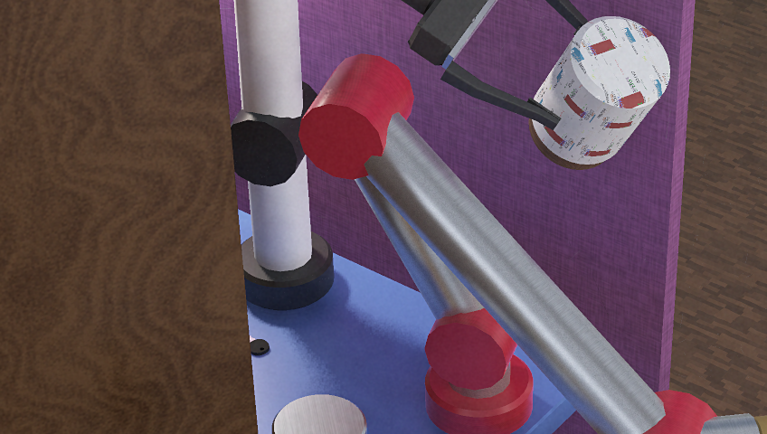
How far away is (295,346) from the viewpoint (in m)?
1.931

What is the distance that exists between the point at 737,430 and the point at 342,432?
314 millimetres

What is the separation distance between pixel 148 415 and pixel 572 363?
0.334 meters

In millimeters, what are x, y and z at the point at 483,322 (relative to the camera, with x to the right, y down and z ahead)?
(85, 89, 1756)

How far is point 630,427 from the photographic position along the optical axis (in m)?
1.614

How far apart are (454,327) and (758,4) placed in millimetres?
2268

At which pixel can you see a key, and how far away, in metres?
(259, 346), 1.927 metres

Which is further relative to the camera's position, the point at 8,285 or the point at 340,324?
the point at 340,324

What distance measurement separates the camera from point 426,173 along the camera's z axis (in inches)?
65.70

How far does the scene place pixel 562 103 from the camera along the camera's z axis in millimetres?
1741

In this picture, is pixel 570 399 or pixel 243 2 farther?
pixel 243 2

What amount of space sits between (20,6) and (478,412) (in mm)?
647

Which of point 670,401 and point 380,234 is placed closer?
point 670,401

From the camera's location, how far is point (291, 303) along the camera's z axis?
6.450ft

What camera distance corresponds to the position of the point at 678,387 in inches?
118.69

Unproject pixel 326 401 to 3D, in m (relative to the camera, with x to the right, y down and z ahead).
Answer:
(-0.046, 0.152, 1.699)

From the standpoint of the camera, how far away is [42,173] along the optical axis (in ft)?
4.586

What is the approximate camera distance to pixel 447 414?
181.0 cm
